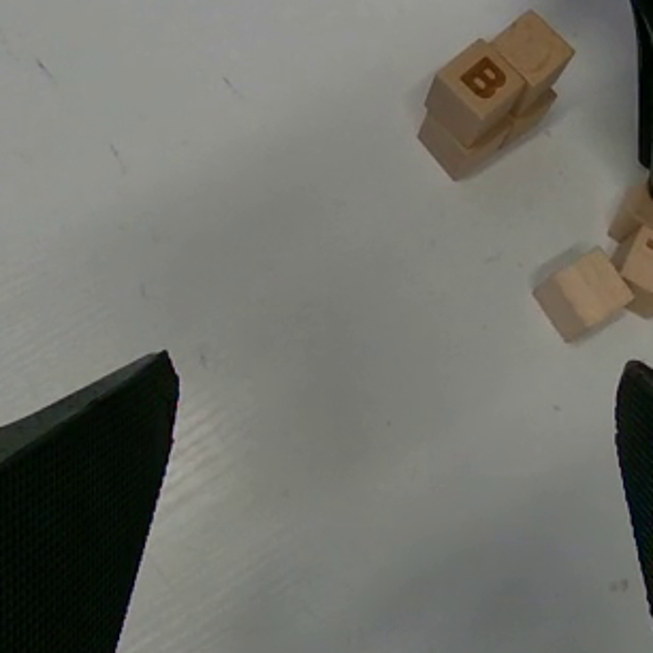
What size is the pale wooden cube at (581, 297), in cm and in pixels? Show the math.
Real span ≈ 3.9 cm
Endpoints: (549, 319), (618, 273)
Span in pixels = √((618 - 549)² + (319 - 273)²) = 83 px
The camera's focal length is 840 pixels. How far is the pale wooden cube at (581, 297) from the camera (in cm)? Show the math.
Depth = focal length · real span / span in pixels = 840 · 3.9 / 83 = 39.5 cm
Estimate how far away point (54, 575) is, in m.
0.10
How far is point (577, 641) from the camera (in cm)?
36.4
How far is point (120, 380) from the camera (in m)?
0.13
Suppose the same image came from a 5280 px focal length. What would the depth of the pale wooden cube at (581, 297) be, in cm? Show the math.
Depth = focal length · real span / span in pixels = 5280 · 3.9 / 83 = 248.1 cm
